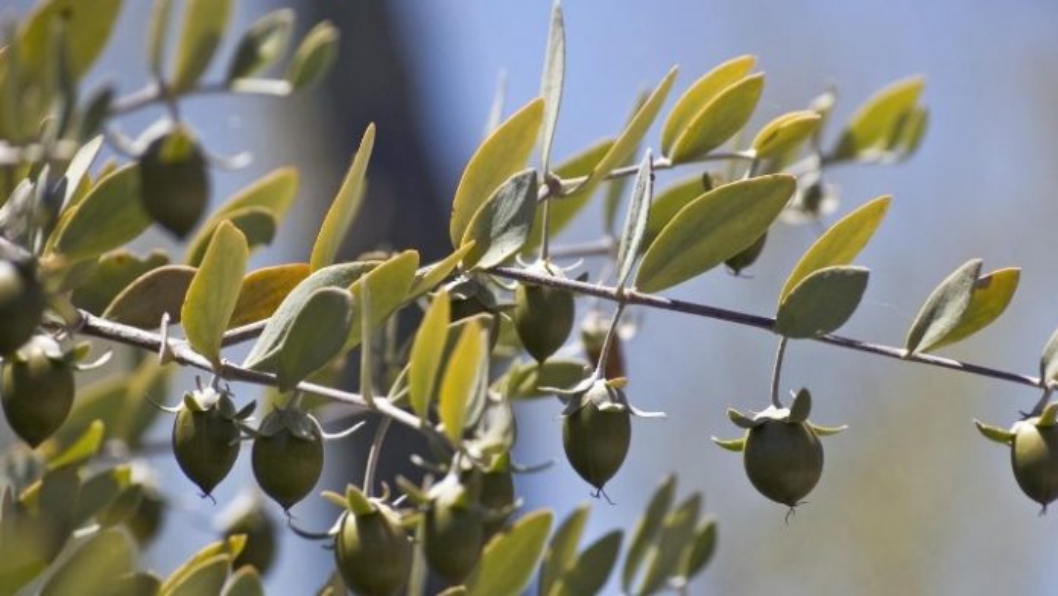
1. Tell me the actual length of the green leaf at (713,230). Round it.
Approx. 0.03m
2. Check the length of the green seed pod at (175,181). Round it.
Approx. 0.02m
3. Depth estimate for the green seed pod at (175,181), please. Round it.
Approx. 0.48m
